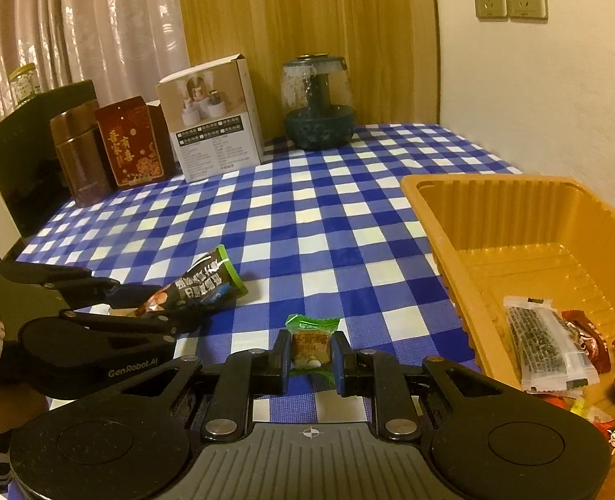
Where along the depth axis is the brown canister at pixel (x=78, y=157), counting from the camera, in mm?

Maybe 429 millimeters.

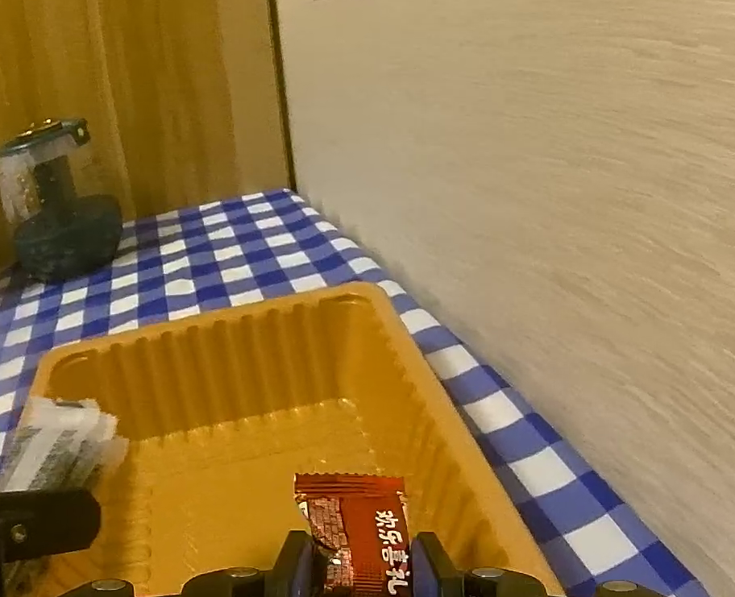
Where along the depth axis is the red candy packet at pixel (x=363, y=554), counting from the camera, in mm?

Maybe 133 millimeters.

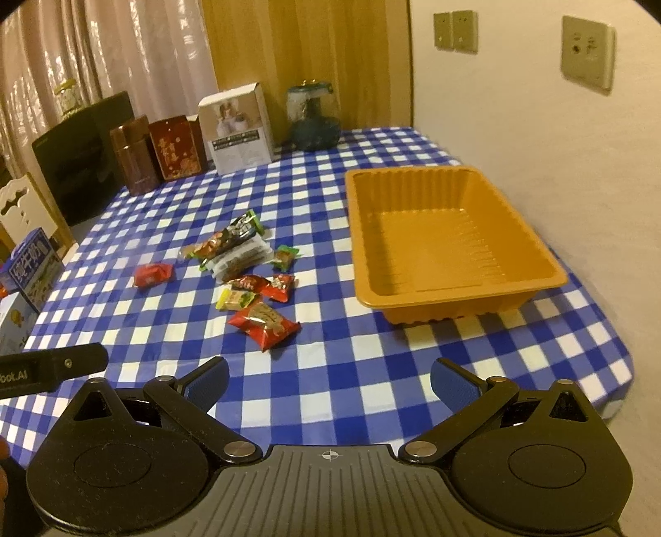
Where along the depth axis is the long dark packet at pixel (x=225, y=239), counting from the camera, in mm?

Maybe 419 millimeters.

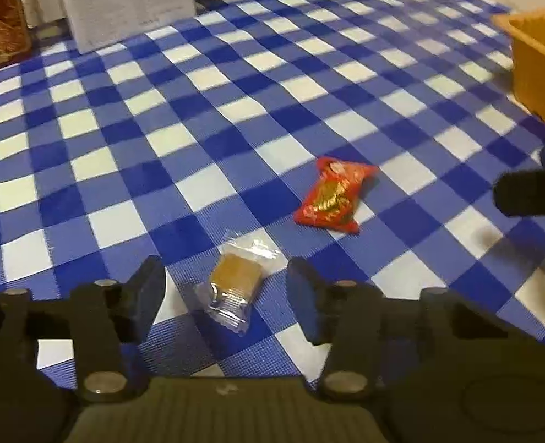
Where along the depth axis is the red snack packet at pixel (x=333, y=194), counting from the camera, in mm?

Maybe 209 millimeters.

